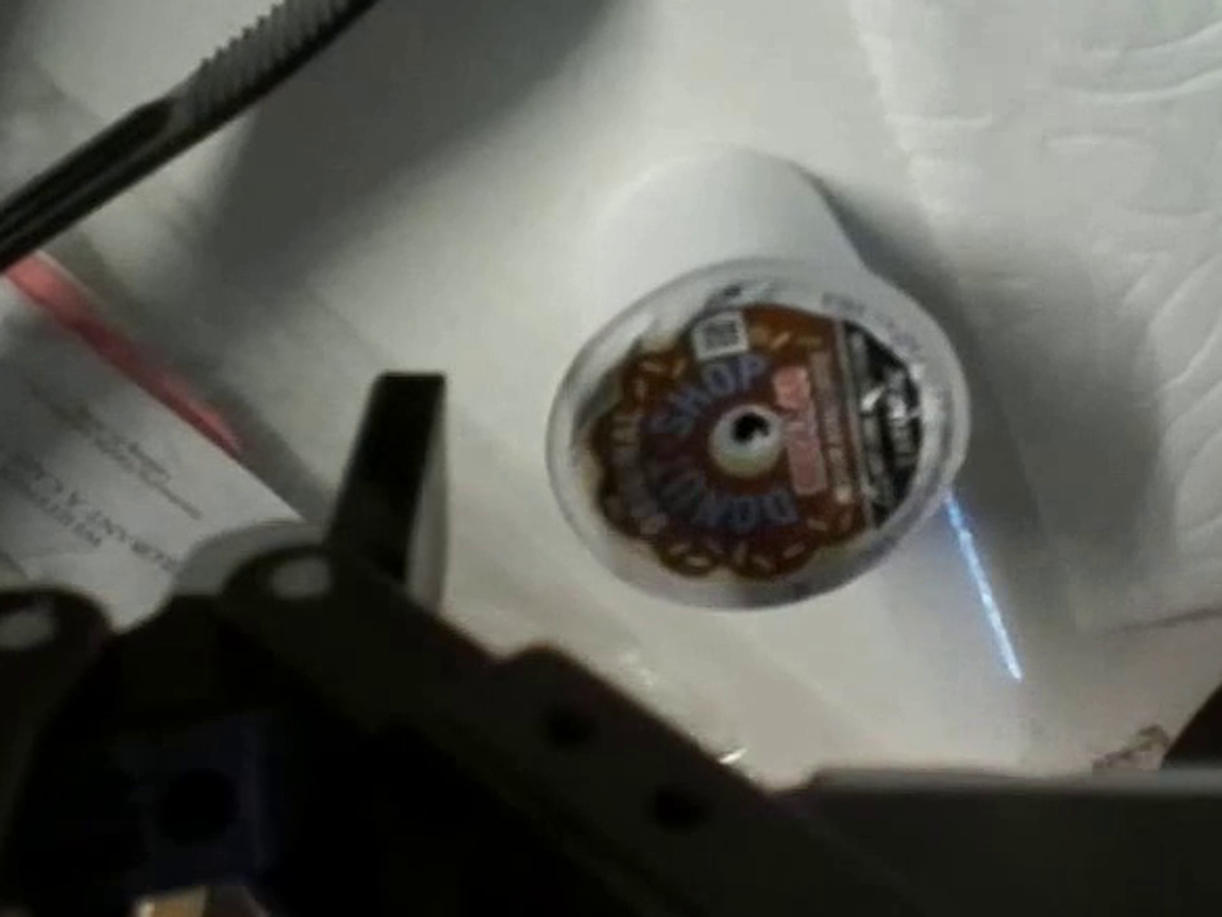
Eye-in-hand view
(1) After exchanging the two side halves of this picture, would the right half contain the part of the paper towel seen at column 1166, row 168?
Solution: no
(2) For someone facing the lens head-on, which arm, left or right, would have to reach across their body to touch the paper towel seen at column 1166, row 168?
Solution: right
